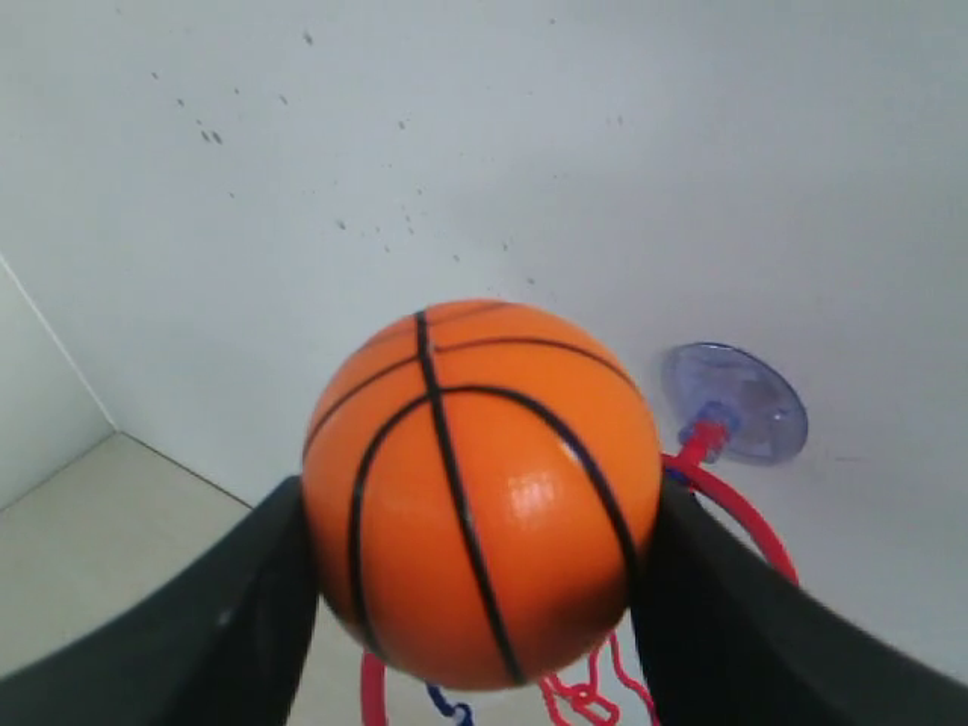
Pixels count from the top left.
Input: After img = np.fliplr(img), which side of the orange ball is the suction cup on, right or left?
Output: Left.
Input: Moving a pointer leftward across the image, is the orange ball reached after the suction cup?
Output: Yes.
Input: If I tell someone to run a cable straight from the camera to one object, which needs less cable, the suction cup or the orange ball?
Output: The orange ball.
Input: Relative to the orange ball, does the suction cup belong to the foreground or the background of the shot?
Output: The background.
